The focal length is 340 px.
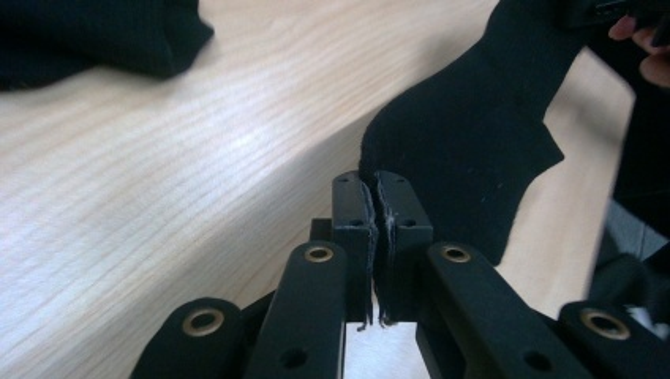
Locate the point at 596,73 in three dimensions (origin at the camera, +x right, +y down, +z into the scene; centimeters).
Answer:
(30.3, -13.5, 39.4)

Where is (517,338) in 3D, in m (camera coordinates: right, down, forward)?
(0.027, 0.022, 0.051)

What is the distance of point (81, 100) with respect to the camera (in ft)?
0.474

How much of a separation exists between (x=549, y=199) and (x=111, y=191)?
0.257 meters

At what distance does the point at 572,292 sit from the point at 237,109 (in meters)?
0.217

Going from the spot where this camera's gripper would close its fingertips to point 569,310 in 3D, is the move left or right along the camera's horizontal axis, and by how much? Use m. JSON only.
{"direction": "right", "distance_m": 0.031}

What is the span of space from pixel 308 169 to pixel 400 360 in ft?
0.314

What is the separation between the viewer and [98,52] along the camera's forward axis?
142 millimetres

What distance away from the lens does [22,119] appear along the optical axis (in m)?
0.132

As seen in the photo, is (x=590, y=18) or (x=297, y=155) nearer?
(x=297, y=155)

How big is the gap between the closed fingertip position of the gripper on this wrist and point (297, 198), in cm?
5.6

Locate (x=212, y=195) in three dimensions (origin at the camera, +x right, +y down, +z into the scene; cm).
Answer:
(-5.2, 0.2, 14.6)

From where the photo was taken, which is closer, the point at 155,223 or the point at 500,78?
the point at 155,223

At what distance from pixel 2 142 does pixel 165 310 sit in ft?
0.285

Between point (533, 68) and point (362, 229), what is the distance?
212mm

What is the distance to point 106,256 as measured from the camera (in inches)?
4.75

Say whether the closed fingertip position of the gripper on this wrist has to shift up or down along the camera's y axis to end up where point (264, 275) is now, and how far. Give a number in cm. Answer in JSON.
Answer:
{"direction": "down", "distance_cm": 2.7}

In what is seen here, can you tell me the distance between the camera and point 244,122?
171 mm

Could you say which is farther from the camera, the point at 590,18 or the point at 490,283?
the point at 590,18

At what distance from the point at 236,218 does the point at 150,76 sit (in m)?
0.083

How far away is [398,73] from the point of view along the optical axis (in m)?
0.243

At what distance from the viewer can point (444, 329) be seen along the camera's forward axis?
69mm

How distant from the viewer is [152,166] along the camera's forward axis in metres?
0.143

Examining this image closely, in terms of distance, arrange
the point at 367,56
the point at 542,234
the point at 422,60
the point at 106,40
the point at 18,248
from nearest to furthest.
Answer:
1. the point at 18,248
2. the point at 106,40
3. the point at 542,234
4. the point at 367,56
5. the point at 422,60

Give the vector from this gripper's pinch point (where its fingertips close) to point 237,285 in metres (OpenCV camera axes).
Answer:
(-0.047, 0.029, 0.019)

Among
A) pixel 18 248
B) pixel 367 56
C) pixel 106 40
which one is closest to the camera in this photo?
pixel 18 248

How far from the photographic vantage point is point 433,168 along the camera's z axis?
0.191 m
